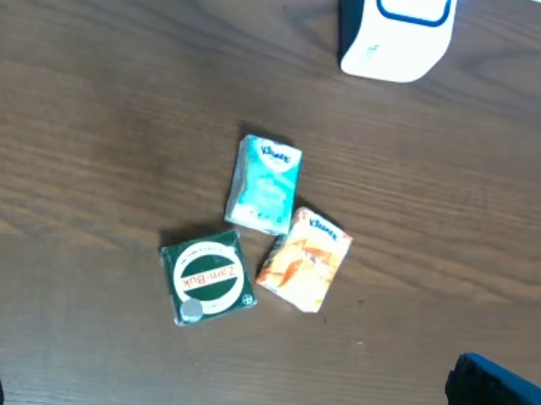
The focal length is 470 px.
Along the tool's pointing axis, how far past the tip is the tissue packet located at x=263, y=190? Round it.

~28 cm

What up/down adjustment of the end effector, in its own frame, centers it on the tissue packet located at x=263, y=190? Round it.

7 cm down

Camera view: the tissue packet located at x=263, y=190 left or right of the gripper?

right

